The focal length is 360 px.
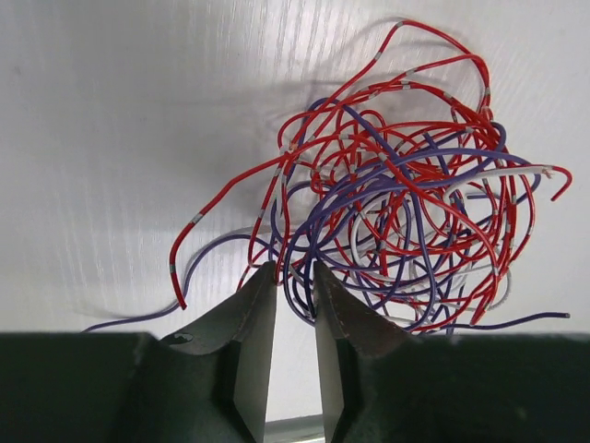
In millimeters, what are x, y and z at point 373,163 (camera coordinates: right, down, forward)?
(35, -26, 139)

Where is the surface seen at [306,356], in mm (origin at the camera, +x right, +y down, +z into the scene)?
(14, 81, 233)

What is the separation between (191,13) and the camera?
109 mm

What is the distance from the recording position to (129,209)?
0.14m

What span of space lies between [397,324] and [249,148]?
8.7cm

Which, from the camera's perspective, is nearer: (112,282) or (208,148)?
(208,148)

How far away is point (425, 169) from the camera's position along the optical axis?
139 mm

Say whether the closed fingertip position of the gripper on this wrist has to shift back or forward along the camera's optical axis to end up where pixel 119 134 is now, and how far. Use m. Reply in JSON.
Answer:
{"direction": "back", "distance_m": 0.024}

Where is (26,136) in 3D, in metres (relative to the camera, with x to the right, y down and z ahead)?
(-0.085, -0.032, 0.120)

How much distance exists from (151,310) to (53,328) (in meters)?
0.05

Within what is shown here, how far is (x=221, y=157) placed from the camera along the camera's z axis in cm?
13.9

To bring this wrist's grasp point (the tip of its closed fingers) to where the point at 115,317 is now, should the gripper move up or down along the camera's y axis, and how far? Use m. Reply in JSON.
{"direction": "down", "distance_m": 0.025}

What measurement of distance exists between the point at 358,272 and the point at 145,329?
0.11 m

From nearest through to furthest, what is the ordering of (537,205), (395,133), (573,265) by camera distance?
(395,133), (537,205), (573,265)

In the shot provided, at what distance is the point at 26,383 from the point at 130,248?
0.13 meters

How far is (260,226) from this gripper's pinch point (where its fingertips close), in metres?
0.03

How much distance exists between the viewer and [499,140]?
12.9cm

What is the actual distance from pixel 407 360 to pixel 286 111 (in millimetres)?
110

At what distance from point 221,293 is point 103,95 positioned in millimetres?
103

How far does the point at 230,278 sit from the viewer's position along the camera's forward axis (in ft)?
0.58

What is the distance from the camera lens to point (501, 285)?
0.23 metres

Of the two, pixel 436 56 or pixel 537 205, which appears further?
pixel 537 205

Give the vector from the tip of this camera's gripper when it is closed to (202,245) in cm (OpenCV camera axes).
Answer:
(-3.5, -1.1, 1.3)

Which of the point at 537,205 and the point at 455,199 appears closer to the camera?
the point at 455,199

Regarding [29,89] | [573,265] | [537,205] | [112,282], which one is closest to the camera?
[29,89]

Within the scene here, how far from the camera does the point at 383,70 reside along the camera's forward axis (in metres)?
0.13

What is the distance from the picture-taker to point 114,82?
11.6 cm
